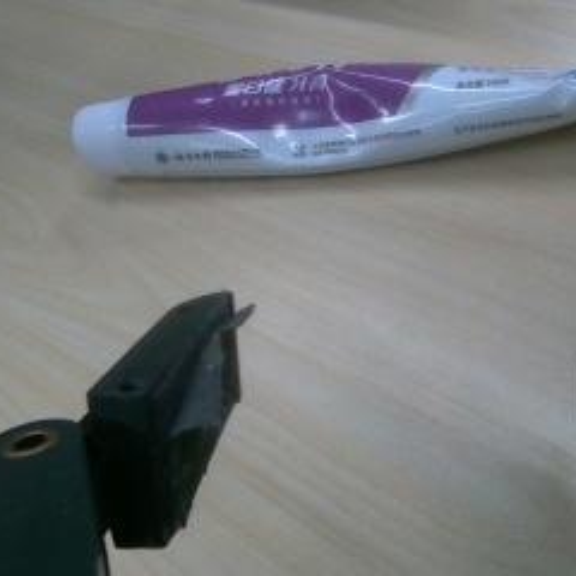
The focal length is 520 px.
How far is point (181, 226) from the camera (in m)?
0.195
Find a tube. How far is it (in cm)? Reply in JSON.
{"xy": [337, 114], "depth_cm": 17.9}
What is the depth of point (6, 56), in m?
0.287
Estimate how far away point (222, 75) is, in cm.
24.3
